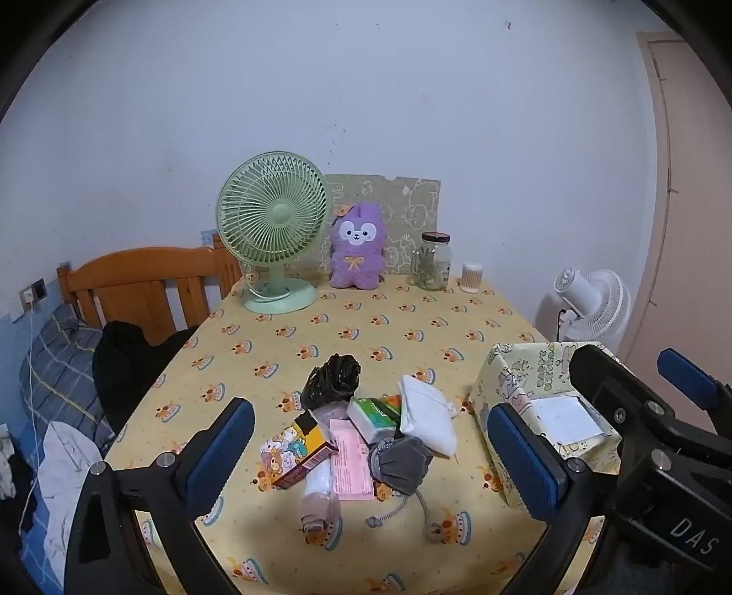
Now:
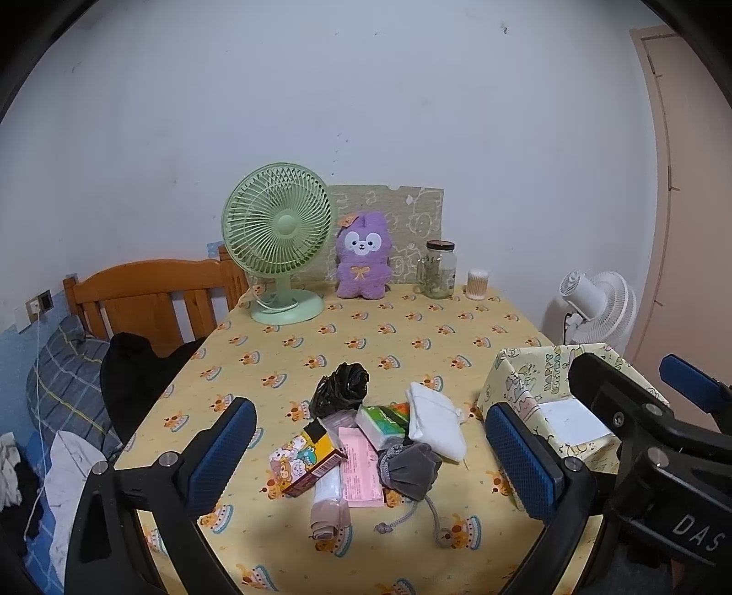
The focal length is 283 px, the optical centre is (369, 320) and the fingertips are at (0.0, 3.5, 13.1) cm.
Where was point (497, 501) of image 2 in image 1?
[487, 497]
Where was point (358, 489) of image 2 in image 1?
[349, 482]
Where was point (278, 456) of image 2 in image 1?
[268, 448]
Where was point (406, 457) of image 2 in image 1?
[397, 451]
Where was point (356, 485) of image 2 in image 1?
[346, 478]
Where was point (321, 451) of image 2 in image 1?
[311, 444]
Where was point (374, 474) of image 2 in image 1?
[364, 467]
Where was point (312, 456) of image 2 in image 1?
[302, 449]
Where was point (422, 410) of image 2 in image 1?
[413, 403]
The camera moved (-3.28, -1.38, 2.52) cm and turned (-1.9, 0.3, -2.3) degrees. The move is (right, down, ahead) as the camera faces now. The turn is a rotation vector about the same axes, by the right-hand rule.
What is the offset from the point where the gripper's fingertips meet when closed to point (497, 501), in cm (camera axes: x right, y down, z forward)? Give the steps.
Same point in image 1: (487, 497)
Lens distortion: too large to triangulate
Depth by eye ≈ 21.9 cm
Right of the camera ≈ 12.8 cm
Down from the camera ≈ 18.2 cm
From the fingertips = (right, down, depth) - fingertips = (12.8, 18.2, 21.9) - (0.0, 3.5, 13.1) = (12.8, 14.7, 8.8) cm
Would closing now pinch that exact spot? no
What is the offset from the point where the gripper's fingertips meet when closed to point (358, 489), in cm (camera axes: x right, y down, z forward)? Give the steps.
Same point in image 1: (349, 482)
Lens distortion: too large to triangulate
Depth by eye ≈ 23.8 cm
Right of the camera ≈ -1.0 cm
Down from the camera ≈ 16.4 cm
From the fingertips = (right, down, depth) - fingertips = (-1.0, 16.4, 23.8) - (0.0, 3.5, 13.1) = (-1.0, 12.9, 10.7) cm
Would closing now pinch that exact spot? no
